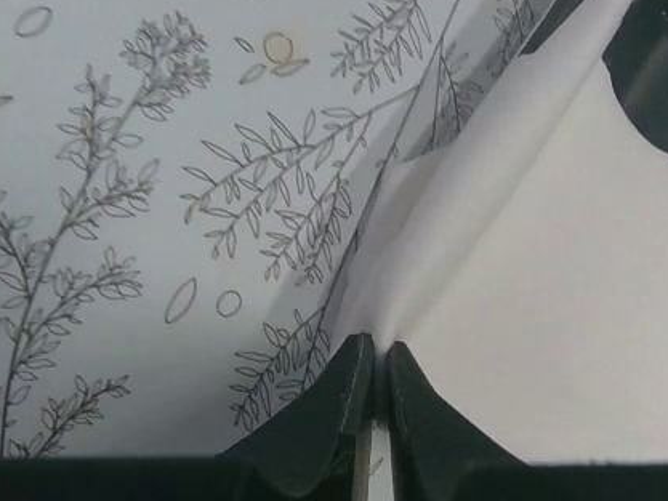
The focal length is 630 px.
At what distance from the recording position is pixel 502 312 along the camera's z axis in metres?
0.182

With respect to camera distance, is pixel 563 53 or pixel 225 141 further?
pixel 563 53

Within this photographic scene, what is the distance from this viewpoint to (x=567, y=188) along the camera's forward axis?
19.2 centimetres

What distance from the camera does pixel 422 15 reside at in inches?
6.88

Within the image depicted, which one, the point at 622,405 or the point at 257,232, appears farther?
the point at 622,405

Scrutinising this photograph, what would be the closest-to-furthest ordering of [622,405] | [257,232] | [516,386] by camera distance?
[257,232], [516,386], [622,405]

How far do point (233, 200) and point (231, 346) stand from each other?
35 mm

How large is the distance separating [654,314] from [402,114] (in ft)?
0.386

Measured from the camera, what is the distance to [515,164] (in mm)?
166

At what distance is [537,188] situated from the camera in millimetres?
186

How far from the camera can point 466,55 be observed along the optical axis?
0.184m

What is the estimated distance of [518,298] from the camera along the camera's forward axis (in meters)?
0.185

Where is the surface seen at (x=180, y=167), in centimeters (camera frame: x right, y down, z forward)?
(-3.4, -1.8, 14.4)

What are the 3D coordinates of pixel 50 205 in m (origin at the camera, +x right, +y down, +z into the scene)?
(-0.057, -0.009, 0.131)

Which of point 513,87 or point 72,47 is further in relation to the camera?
point 513,87

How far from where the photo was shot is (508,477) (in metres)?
0.032

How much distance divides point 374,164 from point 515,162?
3.8 cm

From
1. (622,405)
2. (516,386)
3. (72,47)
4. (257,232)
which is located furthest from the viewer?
(622,405)

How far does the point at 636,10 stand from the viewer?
196 mm

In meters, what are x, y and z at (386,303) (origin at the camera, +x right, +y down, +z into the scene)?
(0.013, 0.013, 0.152)

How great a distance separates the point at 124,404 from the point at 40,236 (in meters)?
0.040

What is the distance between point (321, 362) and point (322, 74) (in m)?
0.073

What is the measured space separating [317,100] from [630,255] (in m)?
0.120
